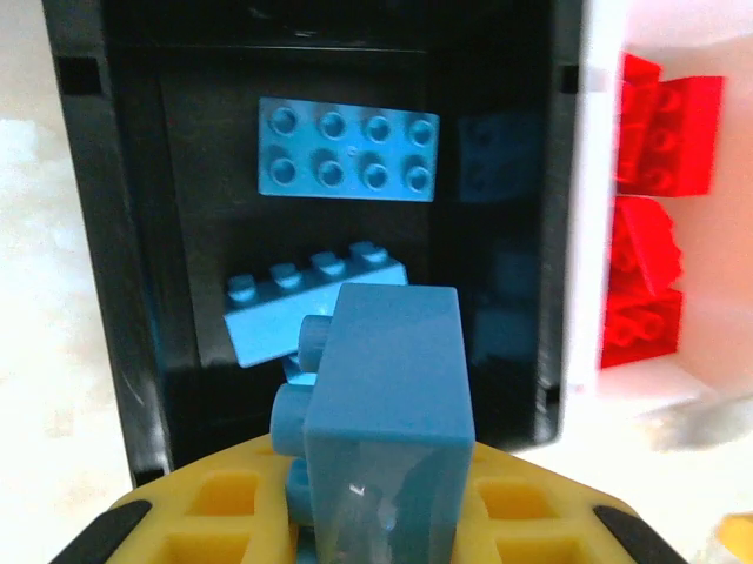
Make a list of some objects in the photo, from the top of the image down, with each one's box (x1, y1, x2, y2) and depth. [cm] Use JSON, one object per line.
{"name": "black plastic bin", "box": [44, 0, 582, 484], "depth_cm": 15.5}
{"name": "white plastic bin", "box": [566, 0, 753, 416], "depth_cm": 19.0}
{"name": "red toy brick", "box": [617, 54, 661, 183], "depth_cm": 18.5}
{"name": "red toy brick", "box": [620, 76, 724, 197], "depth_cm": 19.1}
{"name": "red toy brick", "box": [609, 196, 682, 296], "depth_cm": 19.7}
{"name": "red toy brick", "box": [601, 289, 682, 368], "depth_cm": 21.5}

